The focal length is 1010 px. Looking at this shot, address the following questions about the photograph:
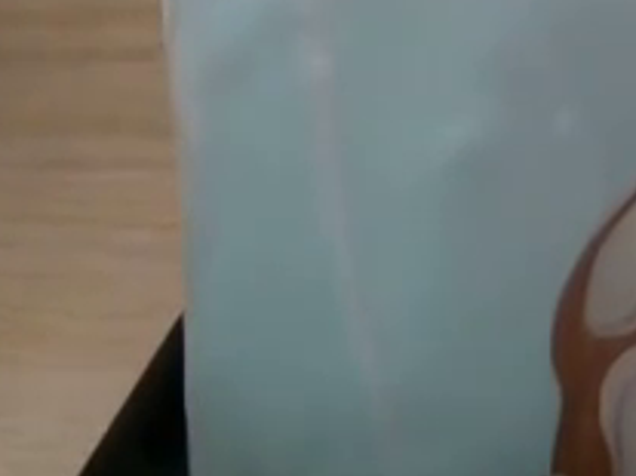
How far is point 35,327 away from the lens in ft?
0.76

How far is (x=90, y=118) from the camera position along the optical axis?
25.1 cm

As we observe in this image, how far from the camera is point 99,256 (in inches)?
9.24

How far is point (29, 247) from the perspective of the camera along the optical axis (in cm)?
24.1

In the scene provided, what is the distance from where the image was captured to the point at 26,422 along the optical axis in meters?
0.22

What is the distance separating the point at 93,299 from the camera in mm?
231

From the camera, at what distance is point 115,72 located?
254 millimetres

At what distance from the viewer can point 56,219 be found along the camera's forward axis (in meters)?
0.24
